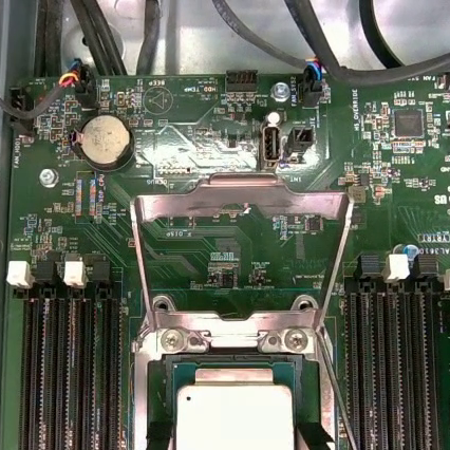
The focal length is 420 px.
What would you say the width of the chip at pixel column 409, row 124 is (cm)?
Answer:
Something like 1.1 centimetres.
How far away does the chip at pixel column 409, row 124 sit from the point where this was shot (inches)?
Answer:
Its depth is about 6.6 inches.
